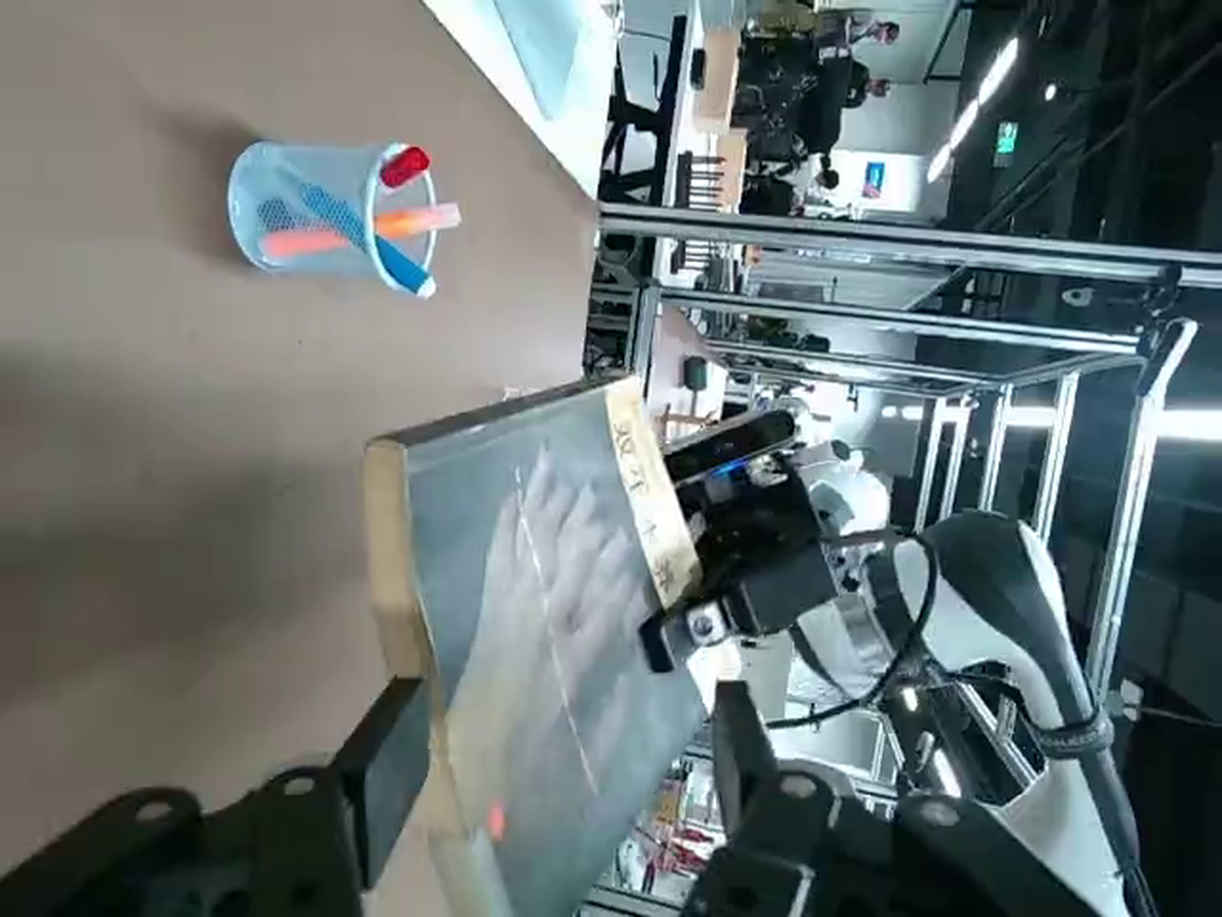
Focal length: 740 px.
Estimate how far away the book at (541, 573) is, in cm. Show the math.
Actual size ~ 15.4 cm
Endpoints: (502, 404), (608, 862)
Apparent size = sqrt((608 - 502)**2 + (862 - 404)**2) = 470 px
Depth = focal length * actual size / apparent size = 740 * 15.4 / 470 = 24.2 cm
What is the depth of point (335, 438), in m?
0.60
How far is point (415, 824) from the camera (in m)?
0.88
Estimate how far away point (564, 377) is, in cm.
120.5
